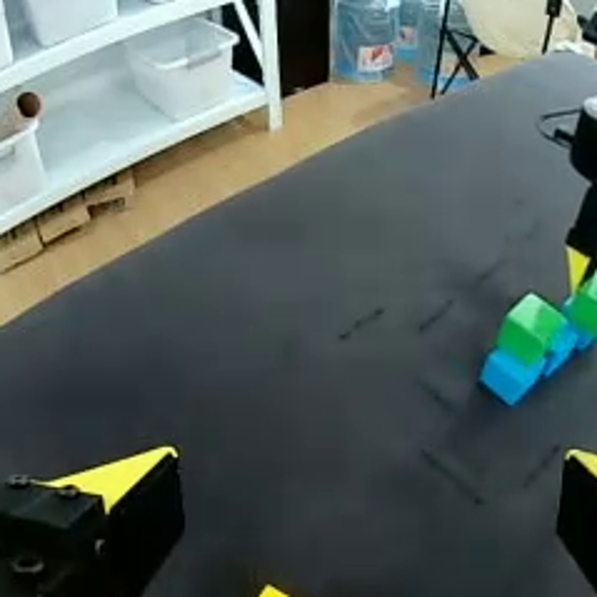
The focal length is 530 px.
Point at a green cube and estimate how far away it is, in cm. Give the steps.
Location: (530, 328)
Endpoints: (514, 355), (546, 302)
Size in the image = sqrt((546 - 514)**2 + (355 - 302)**2) = 62 px
Real size ~ 4.0 cm
Distance = focal length * real size / size in the image = 530 * 4.0 / 62 = 34.2 cm
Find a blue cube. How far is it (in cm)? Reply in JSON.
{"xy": [508, 378], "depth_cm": 33.2}
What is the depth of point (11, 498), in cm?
6.5
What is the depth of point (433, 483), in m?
0.303
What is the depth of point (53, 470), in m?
0.284
